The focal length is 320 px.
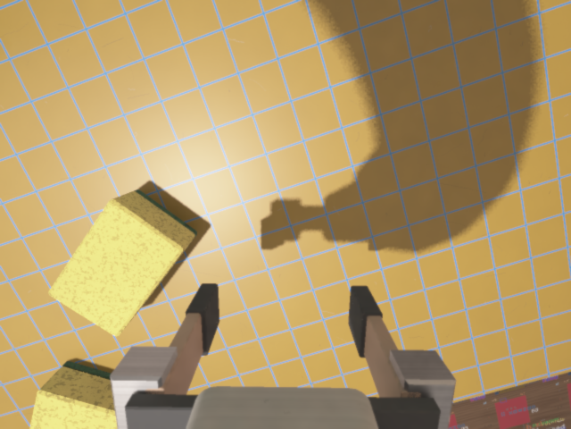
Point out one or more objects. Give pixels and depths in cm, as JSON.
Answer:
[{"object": "sponge", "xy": [122, 260], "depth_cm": 21.5}]

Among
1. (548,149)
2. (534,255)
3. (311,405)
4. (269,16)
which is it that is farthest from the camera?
(534,255)

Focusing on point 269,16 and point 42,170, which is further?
point 42,170

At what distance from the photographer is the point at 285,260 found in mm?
258

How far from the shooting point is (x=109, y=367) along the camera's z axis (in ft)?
0.928

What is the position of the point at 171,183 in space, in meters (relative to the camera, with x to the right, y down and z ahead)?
(-0.086, -0.023, 0.242)

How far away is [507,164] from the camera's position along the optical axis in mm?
239

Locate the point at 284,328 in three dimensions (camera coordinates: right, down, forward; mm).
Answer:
(-1, 98, 274)

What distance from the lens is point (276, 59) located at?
221mm

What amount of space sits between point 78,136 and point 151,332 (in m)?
0.168

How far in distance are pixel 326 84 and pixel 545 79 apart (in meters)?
0.155

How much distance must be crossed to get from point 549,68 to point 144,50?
0.925 ft

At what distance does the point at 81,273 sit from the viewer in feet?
0.713

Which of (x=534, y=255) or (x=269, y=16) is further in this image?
(x=534, y=255)

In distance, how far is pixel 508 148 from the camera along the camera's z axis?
236 millimetres

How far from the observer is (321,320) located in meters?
0.272

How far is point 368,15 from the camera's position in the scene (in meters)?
0.214

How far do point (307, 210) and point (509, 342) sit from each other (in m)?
0.214
